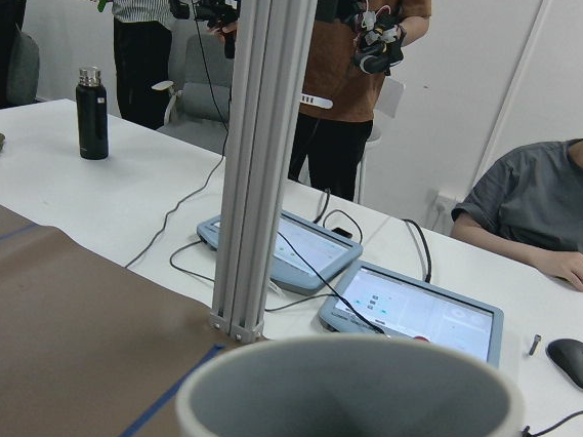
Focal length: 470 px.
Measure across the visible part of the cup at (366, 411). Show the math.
Actual span ≈ 8.6 cm
Edge pixels: (176, 411), (521, 411)
Apparent span = 521 − 176 = 345 px
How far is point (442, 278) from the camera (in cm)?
100.3
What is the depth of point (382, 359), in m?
0.159
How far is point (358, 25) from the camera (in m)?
1.048
